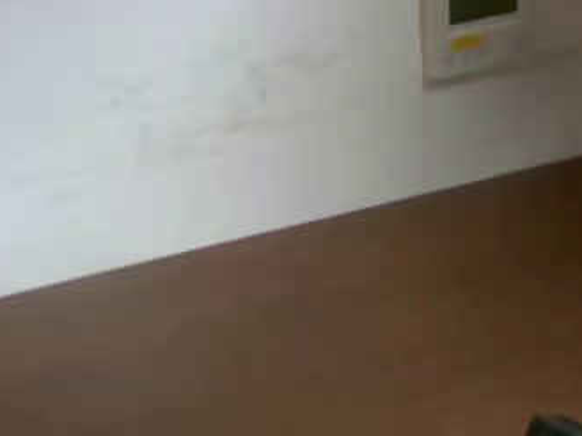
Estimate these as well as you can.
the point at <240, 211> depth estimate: 0.663 metres
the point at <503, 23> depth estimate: 0.635 metres
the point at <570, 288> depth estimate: 0.510 metres
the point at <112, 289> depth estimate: 0.606 metres
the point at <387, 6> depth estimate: 0.603 metres
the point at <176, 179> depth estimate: 0.628 metres
